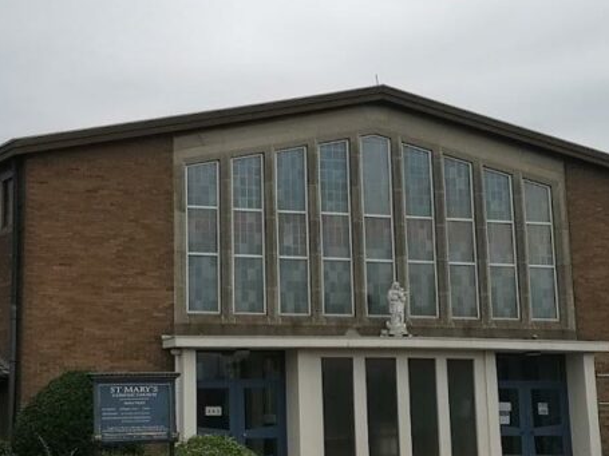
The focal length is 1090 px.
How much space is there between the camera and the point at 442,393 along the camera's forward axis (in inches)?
1034

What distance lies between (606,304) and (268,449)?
388 inches

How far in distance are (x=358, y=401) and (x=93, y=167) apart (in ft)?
26.6

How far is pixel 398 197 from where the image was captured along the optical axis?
27.1 metres

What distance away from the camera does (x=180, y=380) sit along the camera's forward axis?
2370 centimetres

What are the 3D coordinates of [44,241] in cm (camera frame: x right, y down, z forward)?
(-564, 29, 2329)

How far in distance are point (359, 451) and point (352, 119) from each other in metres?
8.01

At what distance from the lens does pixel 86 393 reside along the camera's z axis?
19.8m

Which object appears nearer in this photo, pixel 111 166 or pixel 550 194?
pixel 111 166

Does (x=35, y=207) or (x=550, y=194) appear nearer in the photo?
(x=35, y=207)

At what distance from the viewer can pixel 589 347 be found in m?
27.7

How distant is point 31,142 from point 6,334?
426cm

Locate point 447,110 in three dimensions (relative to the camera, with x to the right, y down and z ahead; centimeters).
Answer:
(353, -292, 2756)

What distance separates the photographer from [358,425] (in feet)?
82.5

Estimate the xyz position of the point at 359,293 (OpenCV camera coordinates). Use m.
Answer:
(1.29, 1.56, 26.05)

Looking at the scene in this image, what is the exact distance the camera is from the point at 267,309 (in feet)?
82.5

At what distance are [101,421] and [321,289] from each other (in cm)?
1087

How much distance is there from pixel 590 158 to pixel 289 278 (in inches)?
356

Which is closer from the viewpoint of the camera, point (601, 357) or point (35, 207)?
point (35, 207)

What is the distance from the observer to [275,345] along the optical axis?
80.1 feet

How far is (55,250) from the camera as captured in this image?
23360 millimetres
